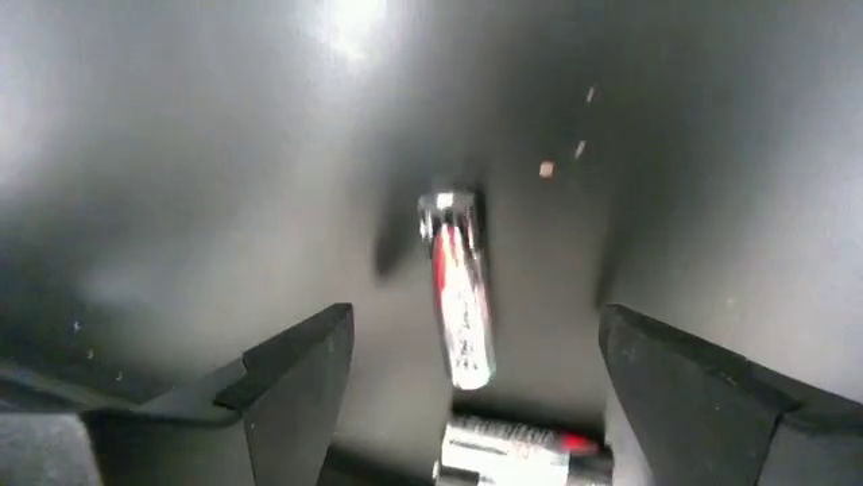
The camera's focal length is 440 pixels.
1. To aim at the silvery-white battery located at (x=448, y=208), where should the TCP go, across and up or down? Use millimeters. A rough figure will do. Format: JSON Use signs: + is right and down.
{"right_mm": -7, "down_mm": -27}
2. Along the line the hand is pointing, how far ahead of the fingertips does the silvery-white battery located at (x=448, y=208) lie? Use millimeters. A rough figure will do. Format: JSON
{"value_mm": 9}
